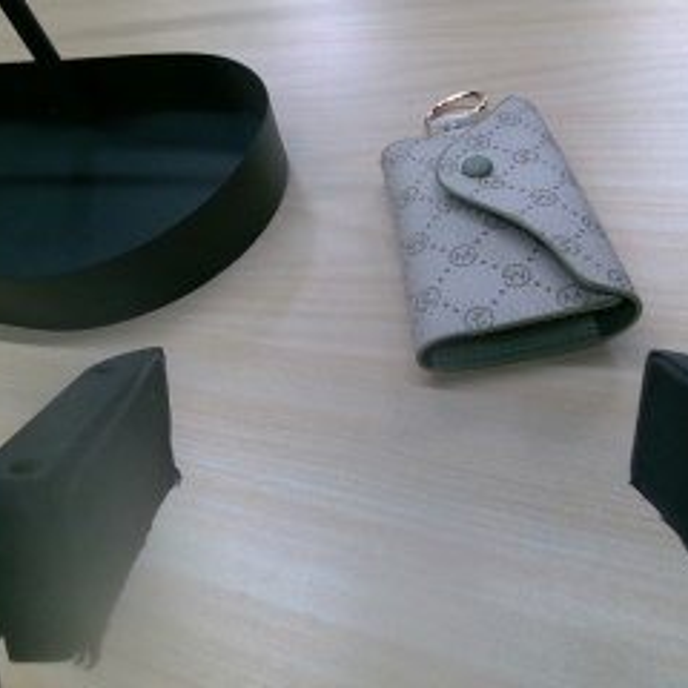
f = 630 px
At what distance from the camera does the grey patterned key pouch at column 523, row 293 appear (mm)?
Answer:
About 181 millimeters
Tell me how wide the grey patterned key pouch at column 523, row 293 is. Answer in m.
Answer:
About 0.059 meters
